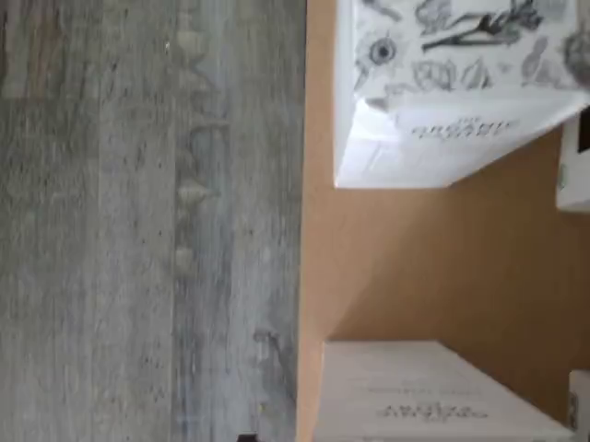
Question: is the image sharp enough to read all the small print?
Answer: No, it's soft and low-res, so much of the small print is blurred.

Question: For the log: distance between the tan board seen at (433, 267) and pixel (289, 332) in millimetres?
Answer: 122mm

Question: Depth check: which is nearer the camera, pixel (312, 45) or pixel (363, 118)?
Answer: pixel (363, 118)

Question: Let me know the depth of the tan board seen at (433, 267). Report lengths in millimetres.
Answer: 322mm

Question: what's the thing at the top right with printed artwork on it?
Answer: a white printed carton

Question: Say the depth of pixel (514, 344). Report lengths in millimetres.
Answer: 318mm

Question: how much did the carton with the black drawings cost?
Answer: can't tell from the photo

